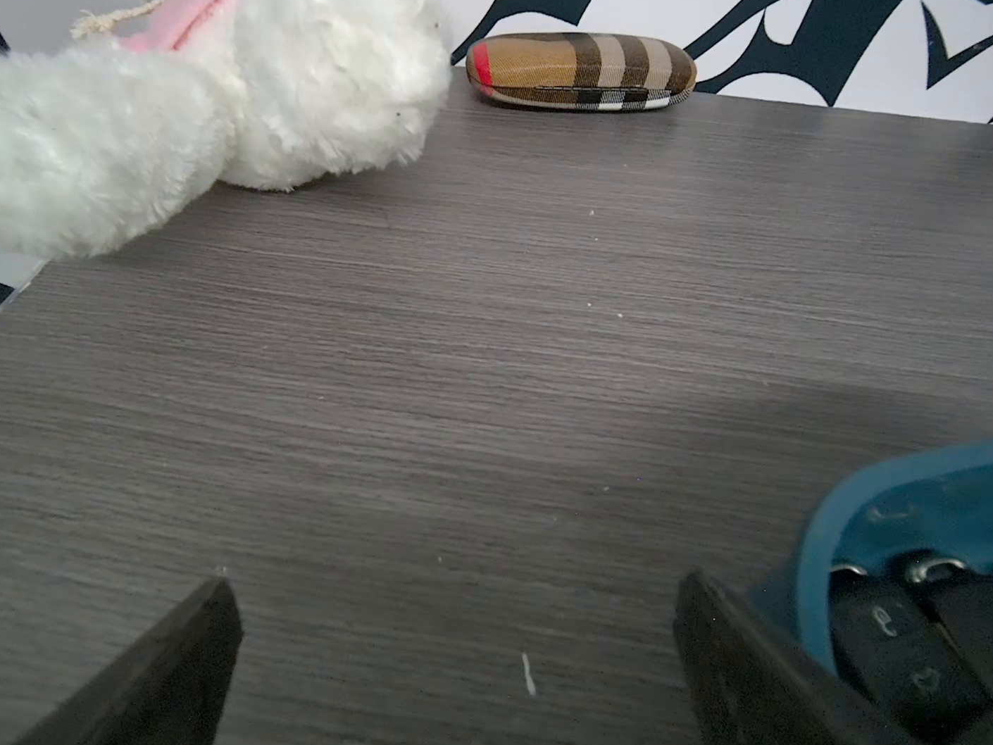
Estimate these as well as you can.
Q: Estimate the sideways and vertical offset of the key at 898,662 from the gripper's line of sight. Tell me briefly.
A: 11.9 centimeters right and 4.1 centimeters down.
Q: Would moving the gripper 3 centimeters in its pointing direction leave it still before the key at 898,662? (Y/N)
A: N.
